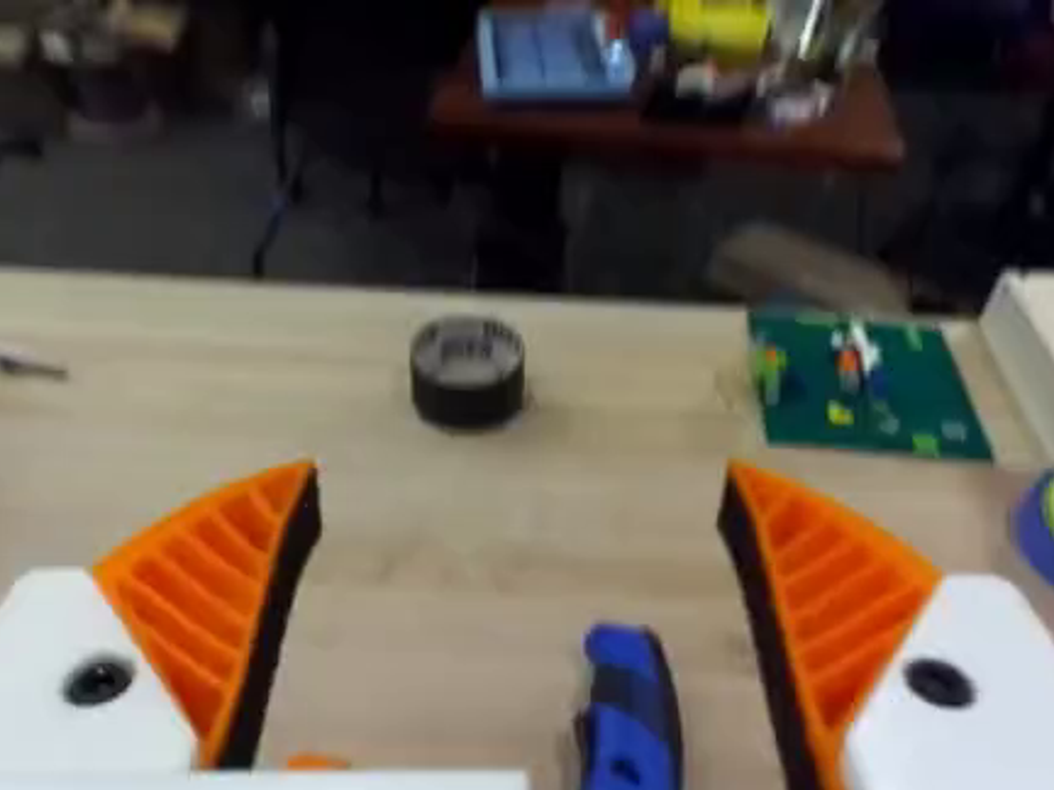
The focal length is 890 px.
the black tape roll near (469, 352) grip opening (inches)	3.1
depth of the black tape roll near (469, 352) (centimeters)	64.6
